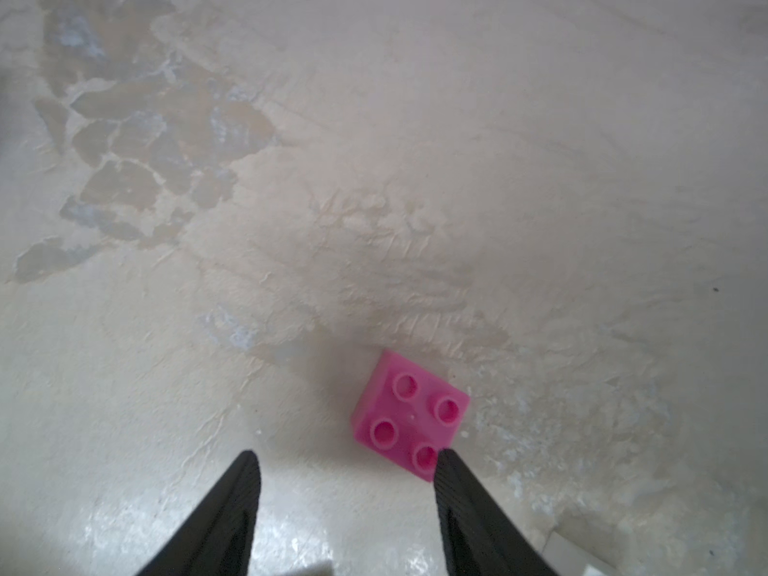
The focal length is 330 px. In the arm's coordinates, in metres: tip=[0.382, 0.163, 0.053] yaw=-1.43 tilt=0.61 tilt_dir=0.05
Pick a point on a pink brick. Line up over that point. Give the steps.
Pink brick: pixel (408, 412)
Spot straight below the gripper: (343, 435)
Error right in the image: about 0.022 m
Error up in the image: about 0.013 m
Image right, in the arm's axes = (cos(yaw), sin(yaw)) = (cos(-1.43), sin(-1.43)) = (0.140, -0.990)
Image up, in the arm's axes = (-sin(yaw), cos(yaw)) = (0.990, 0.140)
Move = error right * image right + error up * image up = 0.022 * (0.140, -0.990) + 0.013 * (0.990, 0.140) = (0.016, -0.020) m
New position = tip + move = (0.382, 0.163) + (0.016, -0.020) = (0.398, 0.143) m
Length of the move = sqrt(0.016^2 + (-0.020)^2) = 0.026 m
Lined up already (within 0.02 m)? 0.026 >= 0.02, so no
